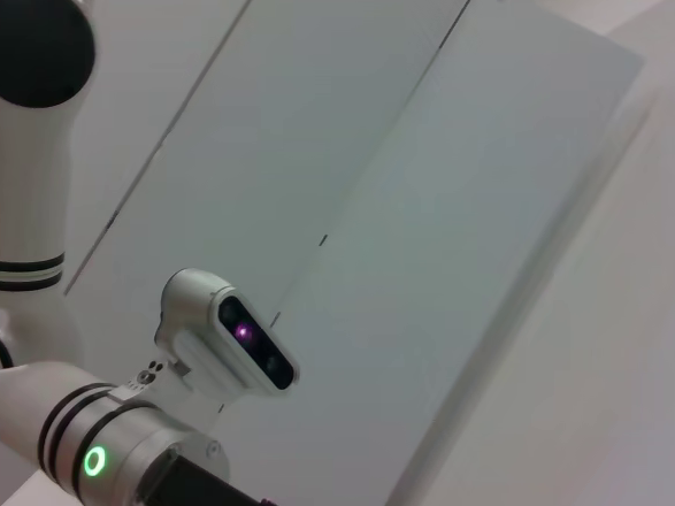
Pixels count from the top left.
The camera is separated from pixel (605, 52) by 105 cm.
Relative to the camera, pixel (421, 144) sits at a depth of 104 cm.
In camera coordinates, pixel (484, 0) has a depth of 104 cm.
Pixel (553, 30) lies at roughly 104 cm from the camera.
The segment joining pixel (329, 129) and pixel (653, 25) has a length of 61 cm.
